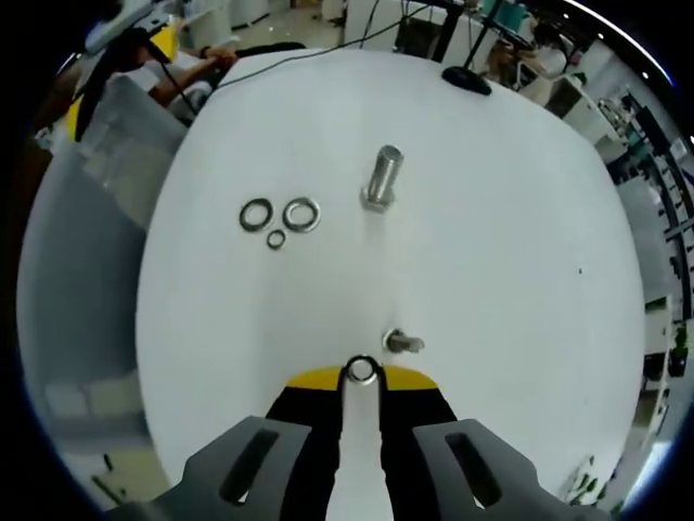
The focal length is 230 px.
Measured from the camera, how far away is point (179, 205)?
0.194m

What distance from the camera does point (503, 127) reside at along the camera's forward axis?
0.923 feet

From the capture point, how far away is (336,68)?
0.280 m

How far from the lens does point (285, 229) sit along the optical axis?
196 mm

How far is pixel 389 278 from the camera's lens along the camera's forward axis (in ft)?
0.634

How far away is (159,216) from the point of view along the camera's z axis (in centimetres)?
18.9

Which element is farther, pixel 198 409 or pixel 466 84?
pixel 466 84

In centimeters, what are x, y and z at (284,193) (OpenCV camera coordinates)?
(-6.7, -6.8, 20.6)

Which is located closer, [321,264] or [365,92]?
[321,264]

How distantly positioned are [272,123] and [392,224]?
0.194m

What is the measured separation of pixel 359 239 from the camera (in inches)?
7.87

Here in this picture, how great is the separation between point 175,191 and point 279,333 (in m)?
0.207

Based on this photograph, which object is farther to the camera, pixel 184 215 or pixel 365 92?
pixel 365 92

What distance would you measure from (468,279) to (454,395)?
11.0 cm

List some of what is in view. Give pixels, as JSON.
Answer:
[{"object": "held washer", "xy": [361, 373]}]

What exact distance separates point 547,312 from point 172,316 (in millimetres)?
407

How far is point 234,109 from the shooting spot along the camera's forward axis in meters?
0.238

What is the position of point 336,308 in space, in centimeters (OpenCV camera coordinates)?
(-1.4, 3.5, 18.3)
